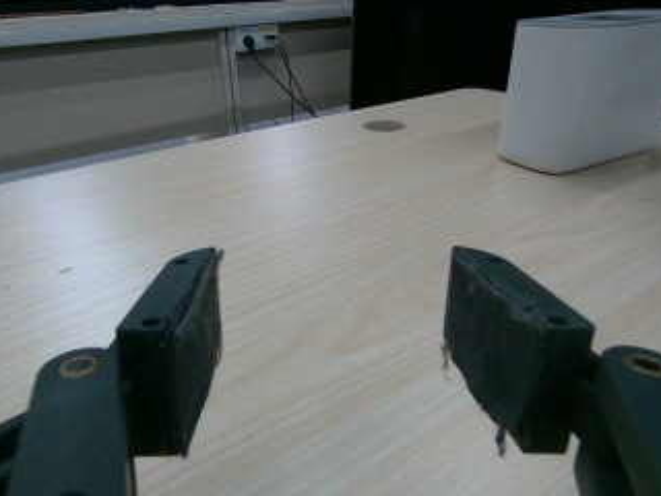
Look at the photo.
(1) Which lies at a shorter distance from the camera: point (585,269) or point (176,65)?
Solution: point (585,269)
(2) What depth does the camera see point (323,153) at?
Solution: 43.7 centimeters
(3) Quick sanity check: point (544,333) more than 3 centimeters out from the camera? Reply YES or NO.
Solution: YES
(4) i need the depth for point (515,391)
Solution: 7.8 centimeters
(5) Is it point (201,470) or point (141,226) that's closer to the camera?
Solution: point (201,470)
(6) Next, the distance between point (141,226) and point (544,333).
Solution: 29.2 centimeters
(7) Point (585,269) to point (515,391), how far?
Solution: 21.5 centimeters
